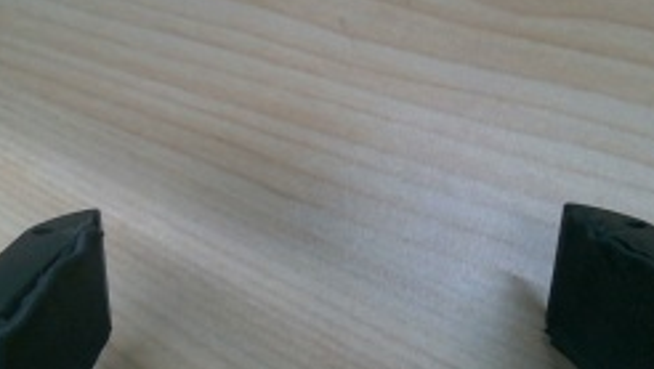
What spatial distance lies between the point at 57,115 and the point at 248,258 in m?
0.057

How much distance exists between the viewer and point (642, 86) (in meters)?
0.131

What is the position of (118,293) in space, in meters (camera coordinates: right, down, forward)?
(-0.040, 0.021, 0.107)

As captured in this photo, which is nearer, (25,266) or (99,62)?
(25,266)

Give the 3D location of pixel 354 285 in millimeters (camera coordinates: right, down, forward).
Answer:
(5, 19, 108)

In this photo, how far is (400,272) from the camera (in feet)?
0.360

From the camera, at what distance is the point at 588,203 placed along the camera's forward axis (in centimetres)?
11.7

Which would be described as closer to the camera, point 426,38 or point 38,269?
point 38,269

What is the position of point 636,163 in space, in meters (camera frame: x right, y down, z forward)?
(0.062, -0.004, 0.122)

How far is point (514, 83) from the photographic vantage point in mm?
131

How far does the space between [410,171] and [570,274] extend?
43 millimetres

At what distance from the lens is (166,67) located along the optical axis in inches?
5.26

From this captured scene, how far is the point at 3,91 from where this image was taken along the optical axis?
130 millimetres

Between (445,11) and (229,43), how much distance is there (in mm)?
52

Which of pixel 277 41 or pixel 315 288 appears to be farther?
pixel 277 41

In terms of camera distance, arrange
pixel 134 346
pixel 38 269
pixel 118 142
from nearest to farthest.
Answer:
1. pixel 38 269
2. pixel 134 346
3. pixel 118 142

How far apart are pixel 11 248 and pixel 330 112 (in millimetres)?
74

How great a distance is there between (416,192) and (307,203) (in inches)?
0.86

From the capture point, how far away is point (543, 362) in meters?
0.102

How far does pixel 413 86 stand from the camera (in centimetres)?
13.1

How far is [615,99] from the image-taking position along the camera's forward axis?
129 mm

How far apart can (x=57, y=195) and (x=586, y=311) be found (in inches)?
3.92

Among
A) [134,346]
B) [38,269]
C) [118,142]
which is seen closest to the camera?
[38,269]
